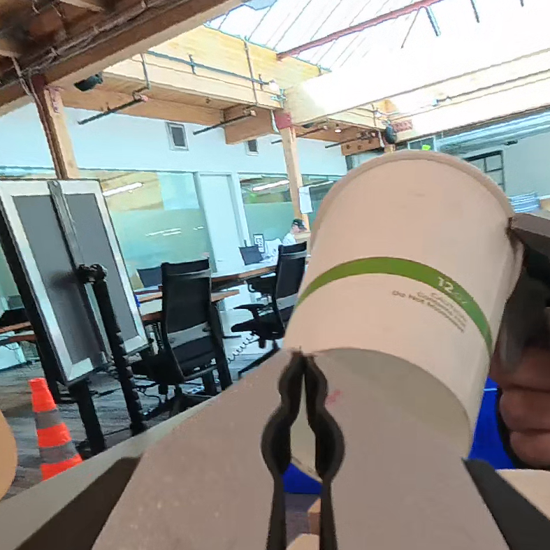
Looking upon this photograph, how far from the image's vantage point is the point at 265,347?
195.03 inches

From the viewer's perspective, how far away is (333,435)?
100 millimetres

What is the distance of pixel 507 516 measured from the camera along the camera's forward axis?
0.252 feet

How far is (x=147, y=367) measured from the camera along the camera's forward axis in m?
3.235

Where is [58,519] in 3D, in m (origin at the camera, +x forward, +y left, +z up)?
(0.079, 0.032, -0.037)

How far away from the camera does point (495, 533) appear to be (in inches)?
2.88

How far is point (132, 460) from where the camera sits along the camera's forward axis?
92mm

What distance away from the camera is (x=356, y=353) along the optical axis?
0.153m

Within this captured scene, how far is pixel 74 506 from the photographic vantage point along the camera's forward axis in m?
0.081

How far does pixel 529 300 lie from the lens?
0.877ft
